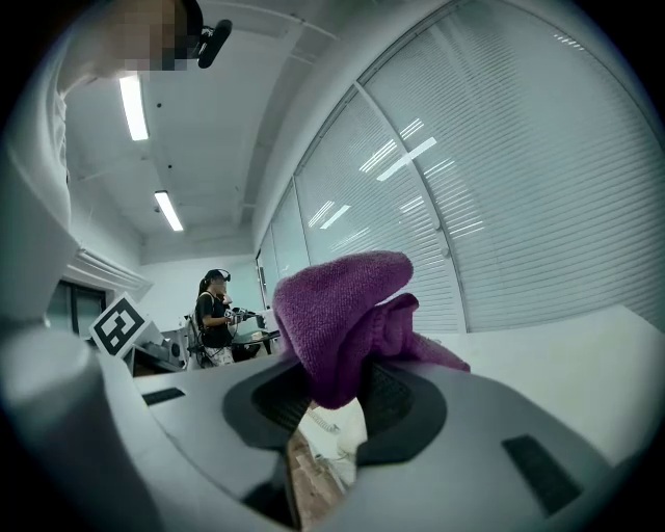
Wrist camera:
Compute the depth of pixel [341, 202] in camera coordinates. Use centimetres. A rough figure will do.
Looks like 102 centimetres.

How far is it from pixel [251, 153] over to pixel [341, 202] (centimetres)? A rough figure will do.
They're about 230 centimetres apart.

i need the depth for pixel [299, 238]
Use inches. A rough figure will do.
Depth: 63 inches.

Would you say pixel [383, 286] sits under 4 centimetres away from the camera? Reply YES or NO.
NO

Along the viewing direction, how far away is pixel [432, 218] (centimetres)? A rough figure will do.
55 centimetres.

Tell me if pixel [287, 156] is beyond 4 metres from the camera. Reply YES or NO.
NO

